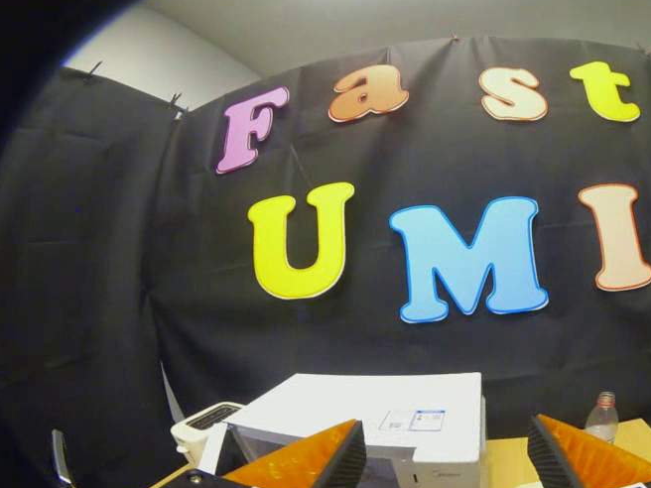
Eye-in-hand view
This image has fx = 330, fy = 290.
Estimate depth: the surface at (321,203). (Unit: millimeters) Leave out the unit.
821

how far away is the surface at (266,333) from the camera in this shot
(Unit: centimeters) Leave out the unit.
83.4

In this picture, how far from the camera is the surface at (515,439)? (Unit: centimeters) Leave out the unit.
49.5

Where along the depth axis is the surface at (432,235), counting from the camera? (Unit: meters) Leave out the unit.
0.706

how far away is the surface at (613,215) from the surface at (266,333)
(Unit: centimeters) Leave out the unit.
96.2

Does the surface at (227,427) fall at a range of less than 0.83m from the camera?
yes

